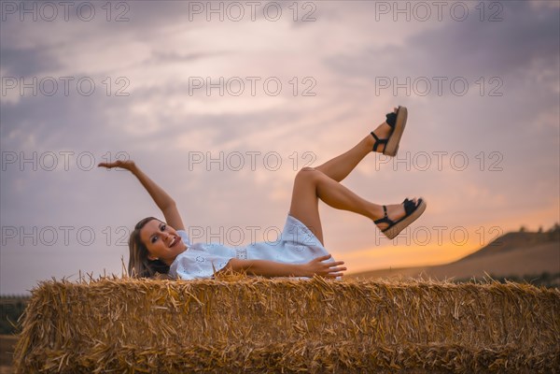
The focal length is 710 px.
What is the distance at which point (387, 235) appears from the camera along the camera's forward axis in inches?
204

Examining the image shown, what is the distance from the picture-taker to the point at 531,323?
4.63 m

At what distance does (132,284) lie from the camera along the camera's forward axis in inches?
154

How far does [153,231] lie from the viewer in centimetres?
515

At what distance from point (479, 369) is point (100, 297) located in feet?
7.59

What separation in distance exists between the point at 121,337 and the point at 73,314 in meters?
0.29

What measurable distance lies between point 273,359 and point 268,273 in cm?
83

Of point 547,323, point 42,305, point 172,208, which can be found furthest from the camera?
point 172,208

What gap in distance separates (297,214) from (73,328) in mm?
2036

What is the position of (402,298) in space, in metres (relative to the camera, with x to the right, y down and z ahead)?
(0.73, 0.67, 4.26)

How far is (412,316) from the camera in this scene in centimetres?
427

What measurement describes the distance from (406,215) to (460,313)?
3.19ft

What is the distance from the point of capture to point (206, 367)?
12.7ft

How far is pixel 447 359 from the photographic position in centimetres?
427

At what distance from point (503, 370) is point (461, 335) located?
382 mm

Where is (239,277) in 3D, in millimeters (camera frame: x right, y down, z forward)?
(-237, 525, 4148)

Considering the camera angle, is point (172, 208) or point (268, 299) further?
point (172, 208)

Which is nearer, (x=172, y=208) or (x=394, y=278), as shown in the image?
(x=394, y=278)

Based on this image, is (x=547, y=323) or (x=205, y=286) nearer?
(x=205, y=286)

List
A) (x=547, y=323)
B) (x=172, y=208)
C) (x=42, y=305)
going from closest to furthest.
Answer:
(x=42, y=305), (x=547, y=323), (x=172, y=208)

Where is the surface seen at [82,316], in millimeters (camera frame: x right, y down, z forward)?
(-1065, 697, 3842)

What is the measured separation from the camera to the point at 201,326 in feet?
12.8

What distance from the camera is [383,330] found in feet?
13.7
